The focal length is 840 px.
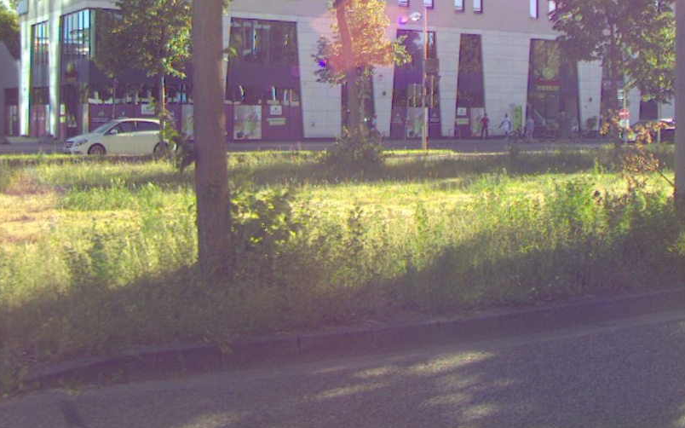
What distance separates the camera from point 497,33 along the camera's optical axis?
59.0 m

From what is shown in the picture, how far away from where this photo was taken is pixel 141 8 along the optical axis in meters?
28.1

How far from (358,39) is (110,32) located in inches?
429

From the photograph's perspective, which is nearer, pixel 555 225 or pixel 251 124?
pixel 555 225

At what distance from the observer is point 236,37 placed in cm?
596

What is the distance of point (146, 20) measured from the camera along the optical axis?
94.6ft

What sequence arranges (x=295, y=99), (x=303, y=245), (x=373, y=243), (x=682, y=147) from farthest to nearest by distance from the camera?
(x=295, y=99)
(x=682, y=147)
(x=373, y=243)
(x=303, y=245)

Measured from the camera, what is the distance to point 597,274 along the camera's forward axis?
269 inches

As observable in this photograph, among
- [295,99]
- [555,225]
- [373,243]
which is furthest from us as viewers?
[295,99]

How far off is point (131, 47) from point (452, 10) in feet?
103

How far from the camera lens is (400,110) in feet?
163

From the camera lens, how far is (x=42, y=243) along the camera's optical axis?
7.44m

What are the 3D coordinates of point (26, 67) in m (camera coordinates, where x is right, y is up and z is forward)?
(-19.65, 8.64, 49.72)

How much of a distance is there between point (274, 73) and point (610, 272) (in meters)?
42.9

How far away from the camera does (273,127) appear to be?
48915 mm

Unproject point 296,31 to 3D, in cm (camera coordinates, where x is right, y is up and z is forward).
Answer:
(-273, 1037, 4899)

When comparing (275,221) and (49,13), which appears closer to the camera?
(275,221)

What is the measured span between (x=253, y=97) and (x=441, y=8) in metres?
15.5

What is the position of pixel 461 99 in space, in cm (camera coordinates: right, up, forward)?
(787, 751, 5771)

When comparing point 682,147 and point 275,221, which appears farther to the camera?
point 682,147

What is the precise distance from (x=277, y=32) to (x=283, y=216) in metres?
71.8

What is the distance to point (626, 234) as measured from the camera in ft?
25.0

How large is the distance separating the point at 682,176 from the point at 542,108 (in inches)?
2168
